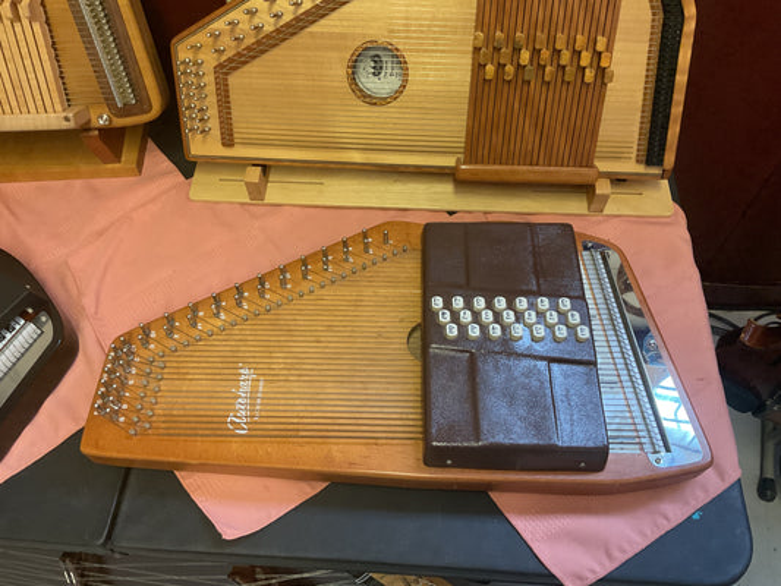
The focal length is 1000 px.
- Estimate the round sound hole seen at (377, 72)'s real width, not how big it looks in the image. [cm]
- roughly 7.2 centimetres
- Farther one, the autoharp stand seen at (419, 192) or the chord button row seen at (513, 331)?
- Looks like the autoharp stand.
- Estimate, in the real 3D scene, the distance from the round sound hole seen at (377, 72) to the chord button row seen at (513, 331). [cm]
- I'd say 35.4 centimetres.
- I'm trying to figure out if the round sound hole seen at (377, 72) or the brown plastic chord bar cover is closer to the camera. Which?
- Looks like the brown plastic chord bar cover.
